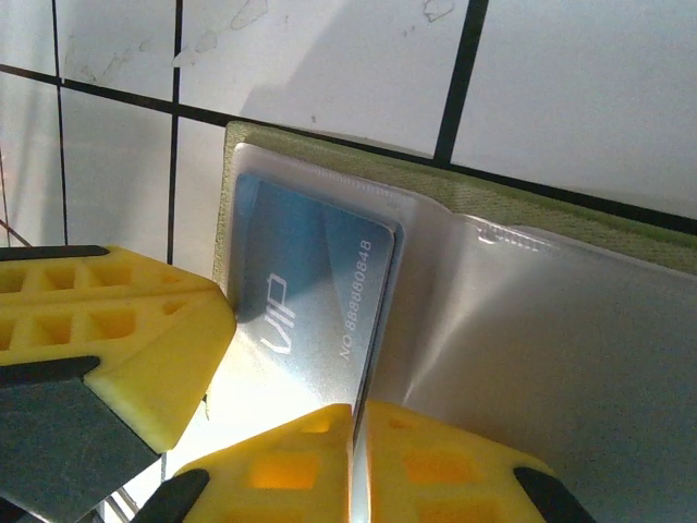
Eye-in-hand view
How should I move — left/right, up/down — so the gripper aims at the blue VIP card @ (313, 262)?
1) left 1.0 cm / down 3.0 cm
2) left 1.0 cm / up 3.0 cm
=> 2
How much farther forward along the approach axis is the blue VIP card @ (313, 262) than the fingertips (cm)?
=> 1.9 cm
